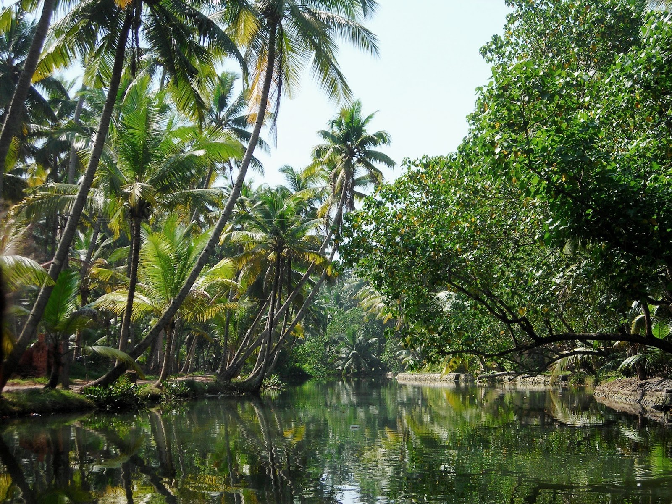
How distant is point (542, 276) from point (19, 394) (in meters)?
12.4

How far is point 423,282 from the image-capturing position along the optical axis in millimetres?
9352

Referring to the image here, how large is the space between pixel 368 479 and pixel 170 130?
42.4 feet

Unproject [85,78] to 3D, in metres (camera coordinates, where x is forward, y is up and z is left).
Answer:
(14.97, 4.56, 6.57)

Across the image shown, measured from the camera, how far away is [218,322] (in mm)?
27703

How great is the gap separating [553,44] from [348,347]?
4275cm

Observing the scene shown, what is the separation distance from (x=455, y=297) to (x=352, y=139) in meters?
17.1

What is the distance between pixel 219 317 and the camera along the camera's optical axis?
2622 centimetres

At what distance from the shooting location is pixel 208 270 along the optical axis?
21062mm

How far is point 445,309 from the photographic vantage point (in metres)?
11.4

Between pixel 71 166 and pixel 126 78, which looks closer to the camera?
pixel 126 78

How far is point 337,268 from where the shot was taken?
1019cm

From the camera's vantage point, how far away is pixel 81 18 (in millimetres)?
13211

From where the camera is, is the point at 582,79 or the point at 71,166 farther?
the point at 71,166

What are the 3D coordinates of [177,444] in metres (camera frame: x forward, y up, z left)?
(9.98, -3.38, 2.78)

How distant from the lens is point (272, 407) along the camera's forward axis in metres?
18.5

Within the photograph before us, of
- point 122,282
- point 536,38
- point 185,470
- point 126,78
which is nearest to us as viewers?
point 185,470

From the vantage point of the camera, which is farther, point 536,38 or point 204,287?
point 204,287

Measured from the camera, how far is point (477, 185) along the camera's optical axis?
31.4 ft

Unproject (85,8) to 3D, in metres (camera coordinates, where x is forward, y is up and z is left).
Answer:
(13.42, 5.74, 5.91)

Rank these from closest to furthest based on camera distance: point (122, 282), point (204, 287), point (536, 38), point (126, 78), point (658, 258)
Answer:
point (658, 258)
point (536, 38)
point (126, 78)
point (204, 287)
point (122, 282)

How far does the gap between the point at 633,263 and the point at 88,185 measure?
36.4ft

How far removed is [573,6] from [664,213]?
25.7ft
